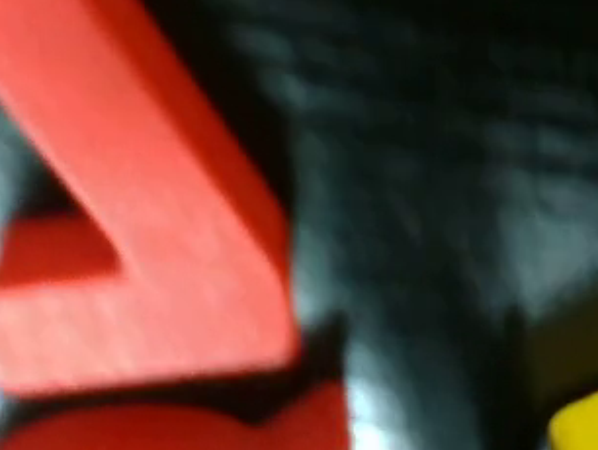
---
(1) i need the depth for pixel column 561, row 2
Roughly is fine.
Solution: 94 millimetres
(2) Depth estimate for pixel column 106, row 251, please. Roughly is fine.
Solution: 95 millimetres
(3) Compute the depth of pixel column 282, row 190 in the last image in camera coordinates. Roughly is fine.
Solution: 101 millimetres
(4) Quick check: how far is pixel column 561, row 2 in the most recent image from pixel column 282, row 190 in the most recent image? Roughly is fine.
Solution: 27 millimetres
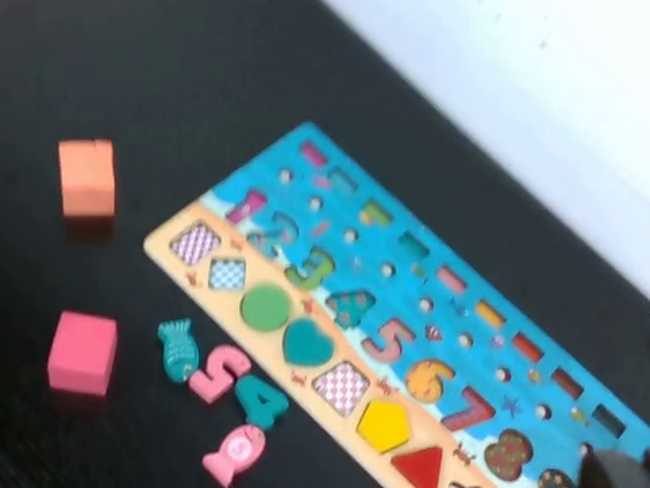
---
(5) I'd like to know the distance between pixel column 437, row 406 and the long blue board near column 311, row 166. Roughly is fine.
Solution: 208 millimetres
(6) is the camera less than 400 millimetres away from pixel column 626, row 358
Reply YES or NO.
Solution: NO
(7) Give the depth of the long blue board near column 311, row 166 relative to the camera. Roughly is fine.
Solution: 641 millimetres
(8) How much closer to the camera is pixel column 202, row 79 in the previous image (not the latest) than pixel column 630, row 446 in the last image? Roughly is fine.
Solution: 496 millimetres
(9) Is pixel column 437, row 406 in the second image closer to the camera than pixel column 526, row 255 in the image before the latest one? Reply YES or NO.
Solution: NO
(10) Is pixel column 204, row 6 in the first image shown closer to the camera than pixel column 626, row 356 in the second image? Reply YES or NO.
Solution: YES
